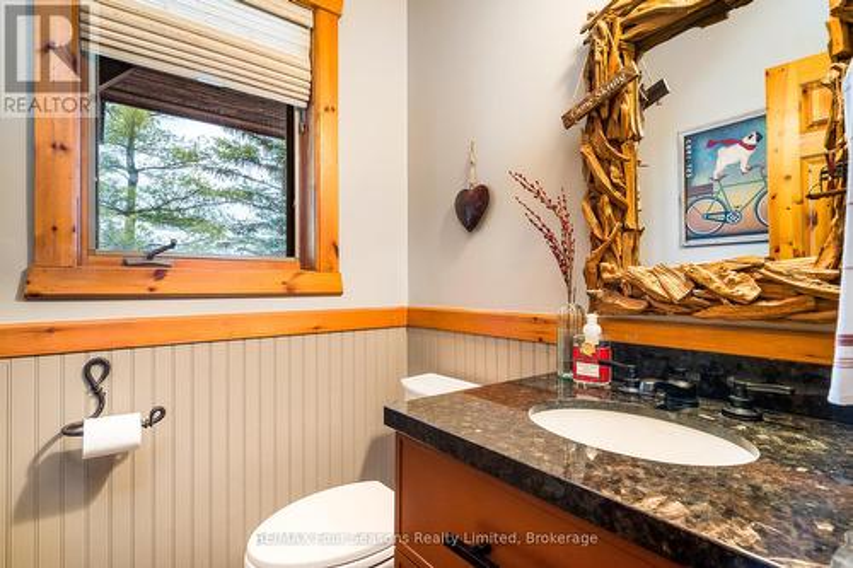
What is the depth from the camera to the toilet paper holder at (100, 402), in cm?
115.8
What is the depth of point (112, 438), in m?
1.085
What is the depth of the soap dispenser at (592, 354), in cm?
102.1
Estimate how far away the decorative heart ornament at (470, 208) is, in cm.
146.1
